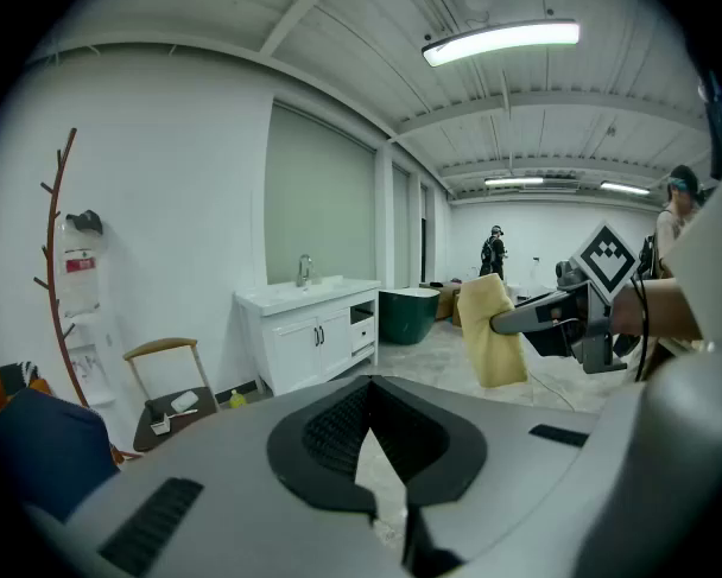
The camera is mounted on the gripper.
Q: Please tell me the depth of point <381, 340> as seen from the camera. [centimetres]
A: 222.9 cm
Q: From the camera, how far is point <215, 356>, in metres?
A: 1.034 m
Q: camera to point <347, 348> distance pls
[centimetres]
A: 134.5 cm
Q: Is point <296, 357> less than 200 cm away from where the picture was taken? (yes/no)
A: Yes
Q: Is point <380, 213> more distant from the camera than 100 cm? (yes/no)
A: Yes
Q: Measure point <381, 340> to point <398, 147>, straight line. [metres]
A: 3.053 m
